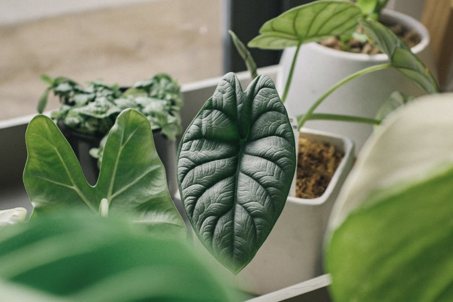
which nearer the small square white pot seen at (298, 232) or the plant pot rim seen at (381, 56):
the small square white pot
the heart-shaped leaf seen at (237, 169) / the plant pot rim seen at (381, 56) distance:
0.234 m
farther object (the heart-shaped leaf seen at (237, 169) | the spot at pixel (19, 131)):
the spot at pixel (19, 131)
